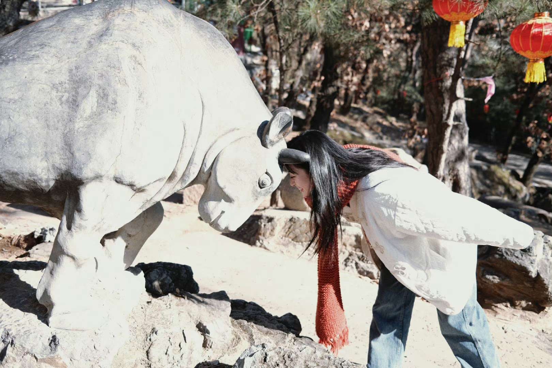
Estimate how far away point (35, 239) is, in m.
4.113
